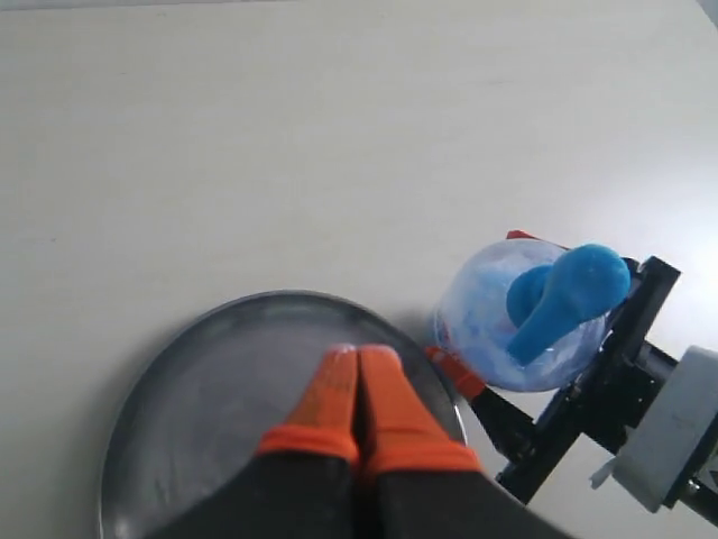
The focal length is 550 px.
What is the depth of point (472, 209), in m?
0.55
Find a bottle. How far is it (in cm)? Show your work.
Location: (522, 313)
Edge pixels: (466, 264), (599, 348)
Size in pixels = √((599 - 466)² + (348 - 264)²) = 157 px
Actual size ≈ 8.4 cm
Depth = focal length · actual size / size in pixels = 550 · 8.4 / 157 = 29.4 cm
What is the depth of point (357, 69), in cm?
59.1
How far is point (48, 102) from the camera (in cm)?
46.4
